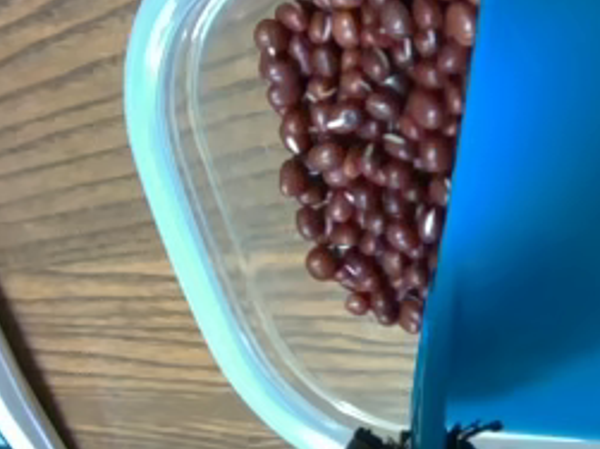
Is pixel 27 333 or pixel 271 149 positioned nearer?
pixel 271 149

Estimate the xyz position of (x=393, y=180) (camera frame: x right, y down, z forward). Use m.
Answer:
(0.020, -0.009, 0.159)

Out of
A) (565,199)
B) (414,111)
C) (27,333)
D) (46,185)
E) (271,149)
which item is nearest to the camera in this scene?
(565,199)

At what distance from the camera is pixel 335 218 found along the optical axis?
17.0 centimetres

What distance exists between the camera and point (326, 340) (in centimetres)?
24.8

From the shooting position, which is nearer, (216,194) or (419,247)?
(419,247)

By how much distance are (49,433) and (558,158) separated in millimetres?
272

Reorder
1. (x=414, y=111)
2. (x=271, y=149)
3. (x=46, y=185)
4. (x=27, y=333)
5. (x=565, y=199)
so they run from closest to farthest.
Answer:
(x=565, y=199) < (x=414, y=111) < (x=271, y=149) < (x=46, y=185) < (x=27, y=333)

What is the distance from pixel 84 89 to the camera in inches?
9.59

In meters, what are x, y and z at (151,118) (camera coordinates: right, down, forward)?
(-0.025, -0.019, 0.142)

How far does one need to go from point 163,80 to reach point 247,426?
17.3cm

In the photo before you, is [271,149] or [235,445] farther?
[235,445]

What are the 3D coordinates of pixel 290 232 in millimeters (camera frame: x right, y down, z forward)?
(-2, 2, 234)

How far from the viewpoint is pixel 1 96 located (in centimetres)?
26.1

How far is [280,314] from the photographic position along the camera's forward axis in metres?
0.25

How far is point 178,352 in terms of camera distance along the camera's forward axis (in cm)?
28.0

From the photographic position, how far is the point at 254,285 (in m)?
0.25

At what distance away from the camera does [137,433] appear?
1.023 ft

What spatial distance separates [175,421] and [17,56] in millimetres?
139

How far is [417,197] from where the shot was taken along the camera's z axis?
16.0 cm

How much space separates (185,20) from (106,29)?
0.350 ft

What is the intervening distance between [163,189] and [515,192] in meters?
0.07

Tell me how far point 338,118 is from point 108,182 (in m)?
0.12
